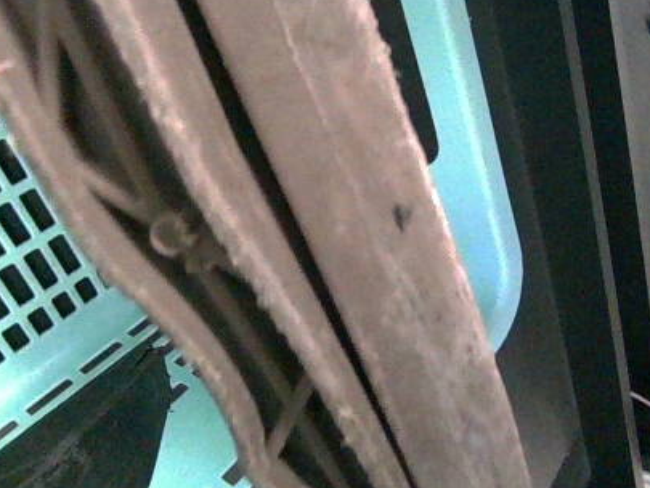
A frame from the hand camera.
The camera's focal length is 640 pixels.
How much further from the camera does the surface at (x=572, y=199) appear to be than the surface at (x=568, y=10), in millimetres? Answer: 96
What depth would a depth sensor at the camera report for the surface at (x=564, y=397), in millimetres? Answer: 829
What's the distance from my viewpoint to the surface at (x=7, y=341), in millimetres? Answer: 334
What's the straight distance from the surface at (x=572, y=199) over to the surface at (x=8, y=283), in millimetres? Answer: 541
